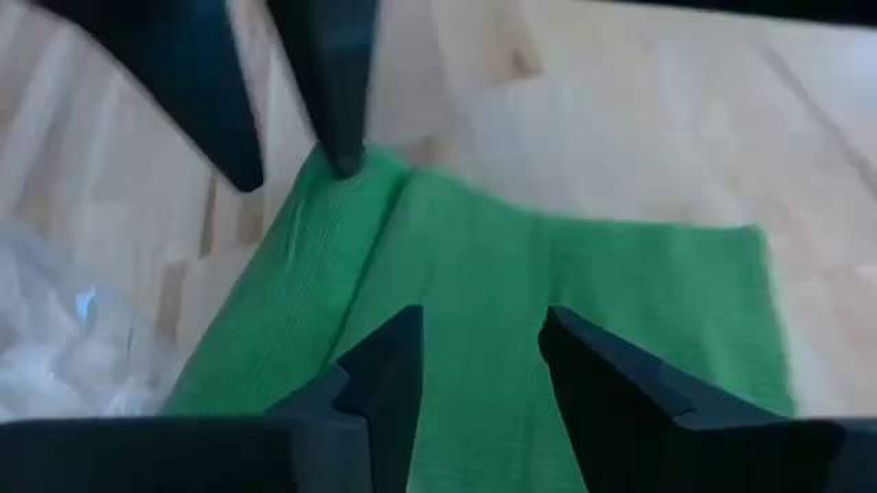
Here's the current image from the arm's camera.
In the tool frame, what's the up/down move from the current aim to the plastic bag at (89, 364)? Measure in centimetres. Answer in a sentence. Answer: Move 4.4 centimetres down.
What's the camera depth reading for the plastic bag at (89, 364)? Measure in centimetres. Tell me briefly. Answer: Roughly 16.5 centimetres from the viewpoint.
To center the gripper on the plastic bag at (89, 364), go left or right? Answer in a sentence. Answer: I'd say left.
